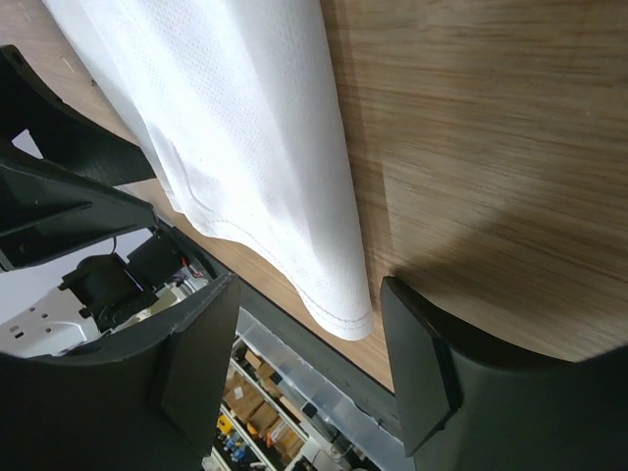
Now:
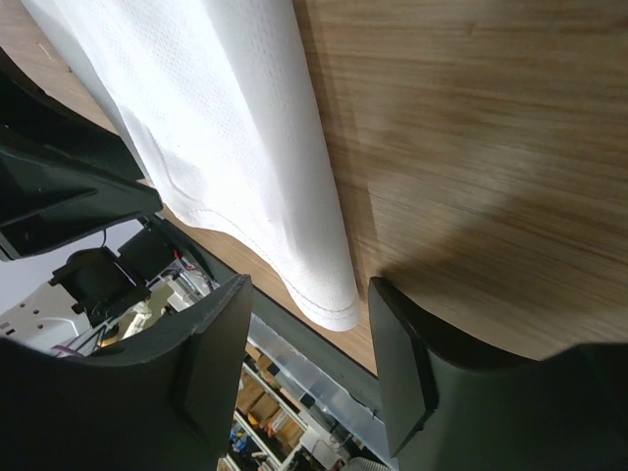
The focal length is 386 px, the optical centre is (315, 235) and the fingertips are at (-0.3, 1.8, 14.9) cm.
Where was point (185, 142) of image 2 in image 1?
[207, 156]
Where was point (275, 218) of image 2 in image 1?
[292, 229]
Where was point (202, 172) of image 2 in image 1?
[222, 184]
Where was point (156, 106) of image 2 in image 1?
[184, 124]
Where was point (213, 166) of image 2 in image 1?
[236, 180]
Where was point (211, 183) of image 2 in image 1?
[229, 194]
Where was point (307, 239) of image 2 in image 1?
[327, 252]
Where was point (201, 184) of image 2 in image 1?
[220, 196]
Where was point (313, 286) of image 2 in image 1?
[328, 296]
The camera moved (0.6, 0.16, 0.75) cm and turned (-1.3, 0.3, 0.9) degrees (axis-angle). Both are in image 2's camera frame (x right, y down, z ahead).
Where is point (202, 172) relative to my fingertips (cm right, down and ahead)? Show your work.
In image 1: (222, 184)
Lens distortion: small
Without the rotation = (222, 184) rotated by (1.3, -0.3, -0.9) degrees = (219, 176)
Shift in x = 219 − 202 = 17 px
Pixels from centre = 219 − 315 = -96 px
Depth = (focal length × move right − pixels from centre × move ahead) ÷ shift = (386 × 0.6 − (-96) × 0.75) ÷ 17 = (231.6 − (-72)) ÷ 17 = 303.6 ÷ 17 = 17.9 cm
Right of the camera = (x − centre x) × depth ÷ focal length = (202 − 315) × 17.9 ÷ 386 = -5.2 cm
Down from the camera = (y − centre y) × depth ÷ focal length = (172 − 235) × 17.9 ÷ 386 = -2.9 cm
Offset = (right, down, depth) − fingertips = (-5.2, -2.9, 17.9) − (-0.3, 1.8, 14.9) = (-4.9, -4.7, 3.0) cm
Between the fingers? no
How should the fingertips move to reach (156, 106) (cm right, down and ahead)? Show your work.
In image 1: (184, 124)
Lens distortion: small
Without the rotation = (184, 124) rotated by (1.3, -0.3, -0.9) degrees = (179, 116)
Shift in x = 179 − 156 = 23 px
Pixels from centre = 179 − 315 = -136 px
Depth = (focal length × move right − pixels from centre × move ahead) ÷ shift = (386 × 0.6 − (-136) × 0.75) ÷ 23 = (231.6 − (-102)) ÷ 23 = 333.6 ÷ 23 = 14.5 cm
Right of the camera = (x − centre x) × depth ÷ focal length = (156 − 315) × 14.5 ÷ 386 = -6.0 cm
Down from the camera = (y − centre y) × depth ÷ focal length = (106 − 235) × 14.5 ÷ 386 = -4.8 cm
Offset = (right, down, depth) − fingertips = (-6.0, -4.8, 14.5) − (-0.3, 1.8, 14.9) = (-5.7, -6.6, -0.4) cm
Between the fingers? no
